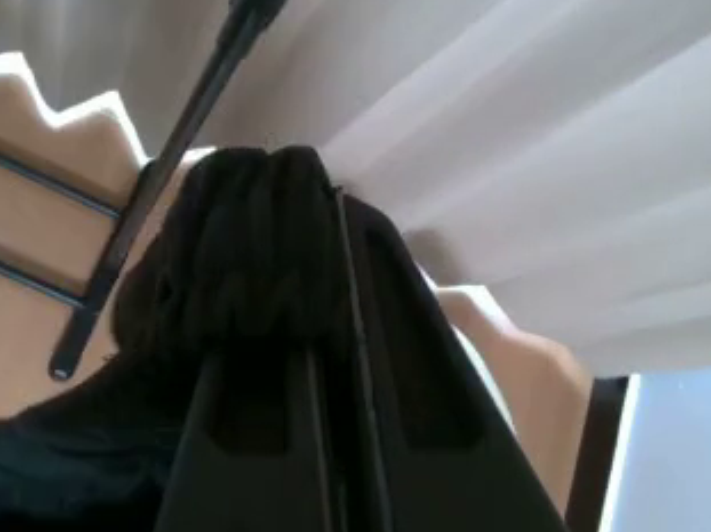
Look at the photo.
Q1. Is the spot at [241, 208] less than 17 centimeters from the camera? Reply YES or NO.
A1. YES

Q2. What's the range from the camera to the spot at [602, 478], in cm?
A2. 146.6 centimeters

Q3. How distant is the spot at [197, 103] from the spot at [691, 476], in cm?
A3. 107.4 centimeters

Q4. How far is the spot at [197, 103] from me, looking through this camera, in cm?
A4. 61.6 centimeters

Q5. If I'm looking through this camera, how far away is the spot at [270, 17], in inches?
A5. 19.3 inches

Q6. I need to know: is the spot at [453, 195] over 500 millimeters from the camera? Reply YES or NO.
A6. YES

